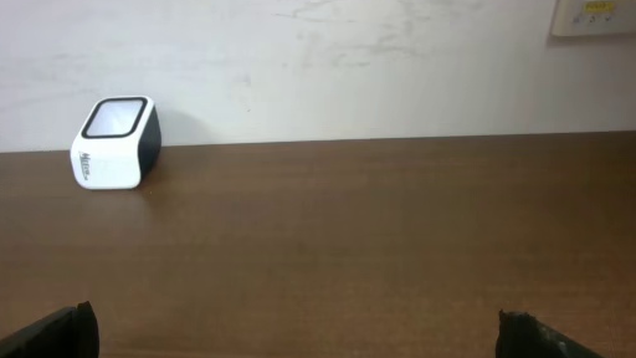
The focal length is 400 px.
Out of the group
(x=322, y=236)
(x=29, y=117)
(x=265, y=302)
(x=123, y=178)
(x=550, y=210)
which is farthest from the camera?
(x=29, y=117)

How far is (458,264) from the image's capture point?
375mm

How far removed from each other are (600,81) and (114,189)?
0.697m

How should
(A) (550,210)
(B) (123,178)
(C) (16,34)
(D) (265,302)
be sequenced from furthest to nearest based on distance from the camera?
(C) (16,34) → (B) (123,178) → (A) (550,210) → (D) (265,302)

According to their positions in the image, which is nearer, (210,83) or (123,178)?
(123,178)

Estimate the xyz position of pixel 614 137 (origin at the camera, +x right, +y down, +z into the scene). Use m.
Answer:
(0.434, -0.061, 0.624)

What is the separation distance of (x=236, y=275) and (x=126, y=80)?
15.22 inches

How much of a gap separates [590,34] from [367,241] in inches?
17.45

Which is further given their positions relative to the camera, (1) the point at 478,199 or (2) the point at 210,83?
(2) the point at 210,83

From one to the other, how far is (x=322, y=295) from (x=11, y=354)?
0.289 meters

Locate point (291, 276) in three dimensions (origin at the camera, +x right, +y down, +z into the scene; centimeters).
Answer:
(-2.5, 8.8, 36.2)

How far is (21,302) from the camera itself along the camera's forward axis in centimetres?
33.3

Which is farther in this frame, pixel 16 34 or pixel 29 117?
pixel 29 117

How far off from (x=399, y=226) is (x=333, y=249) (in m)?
0.078

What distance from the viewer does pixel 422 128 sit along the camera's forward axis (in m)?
0.636

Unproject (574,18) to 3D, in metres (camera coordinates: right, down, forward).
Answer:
(0.339, -0.214, 0.562)

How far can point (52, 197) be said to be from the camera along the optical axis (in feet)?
1.629

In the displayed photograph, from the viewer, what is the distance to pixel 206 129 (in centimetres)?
62.6

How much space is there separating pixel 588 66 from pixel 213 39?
532 mm

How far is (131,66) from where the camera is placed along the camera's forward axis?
574 mm

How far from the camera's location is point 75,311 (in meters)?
0.086

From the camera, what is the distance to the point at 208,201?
18.93 inches

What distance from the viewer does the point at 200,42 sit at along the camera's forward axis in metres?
0.562
